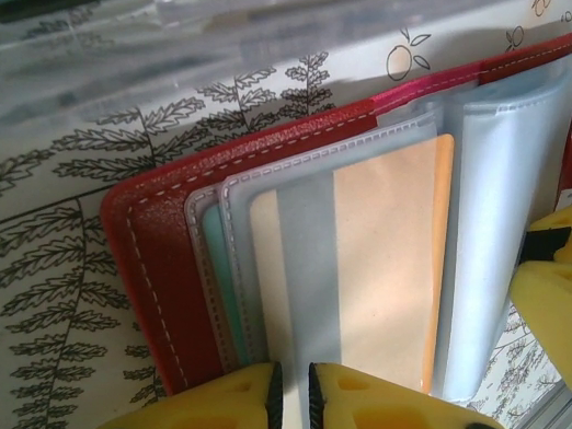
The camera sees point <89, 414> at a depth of 7.8 cm.
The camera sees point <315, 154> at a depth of 8.5 cm.
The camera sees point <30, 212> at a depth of 6.3 cm.
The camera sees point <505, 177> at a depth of 11.5 cm.
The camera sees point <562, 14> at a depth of 13.7 cm.
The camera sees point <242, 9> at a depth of 7.4 cm.
